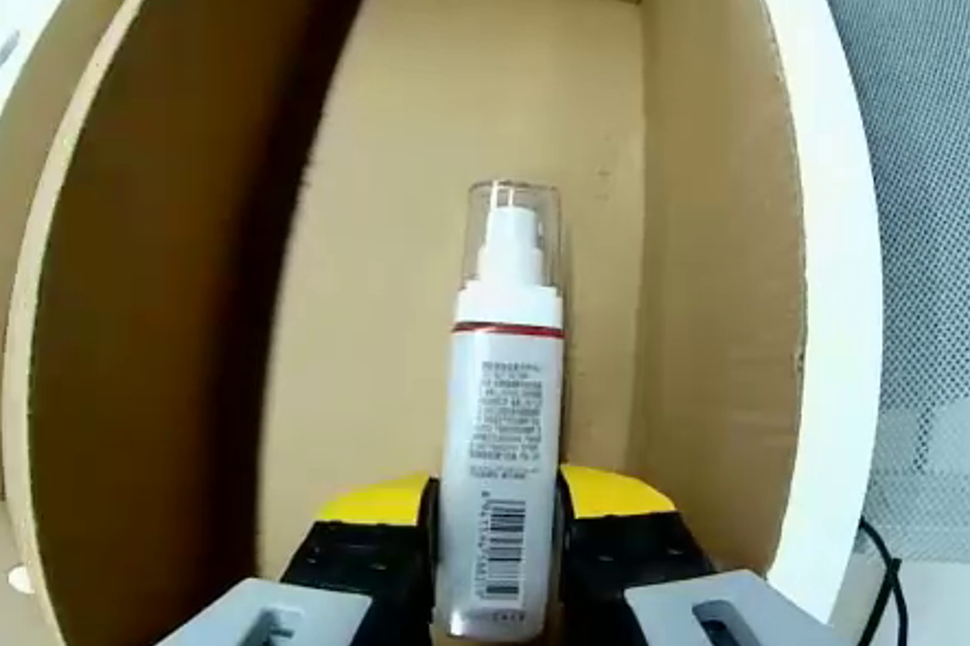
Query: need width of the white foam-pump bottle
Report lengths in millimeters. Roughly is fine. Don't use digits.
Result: Twenty-six millimetres.
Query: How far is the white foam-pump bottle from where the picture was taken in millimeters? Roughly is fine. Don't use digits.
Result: One hundred nine millimetres.
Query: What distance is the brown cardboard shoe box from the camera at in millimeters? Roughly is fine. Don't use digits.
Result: One hundred seventy-eight millimetres.
